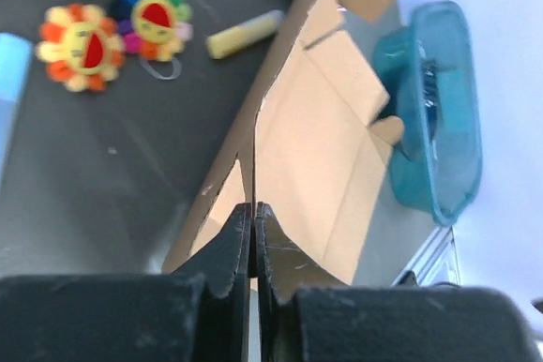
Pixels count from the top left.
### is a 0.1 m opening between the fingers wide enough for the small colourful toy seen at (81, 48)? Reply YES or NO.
YES.

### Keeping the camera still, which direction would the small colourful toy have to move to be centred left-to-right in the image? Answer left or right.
Right.

